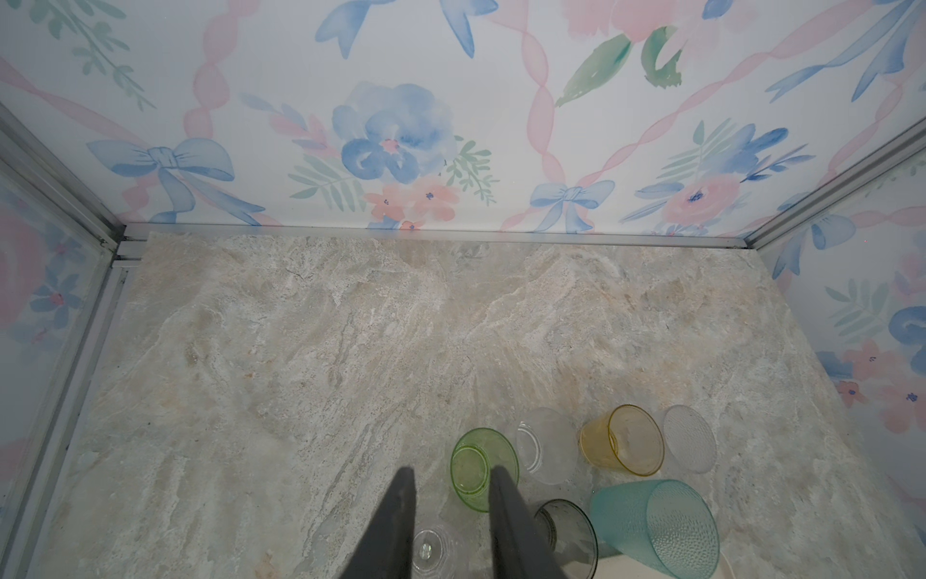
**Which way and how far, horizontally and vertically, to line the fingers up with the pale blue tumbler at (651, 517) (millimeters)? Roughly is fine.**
188 mm right, then 233 mm down

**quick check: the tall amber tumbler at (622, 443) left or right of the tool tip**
Right

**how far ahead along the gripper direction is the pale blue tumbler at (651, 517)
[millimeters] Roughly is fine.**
126 mm

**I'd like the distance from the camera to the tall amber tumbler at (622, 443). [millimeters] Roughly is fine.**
377 mm

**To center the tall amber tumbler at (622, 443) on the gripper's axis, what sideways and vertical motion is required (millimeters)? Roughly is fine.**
193 mm right, then 226 mm down

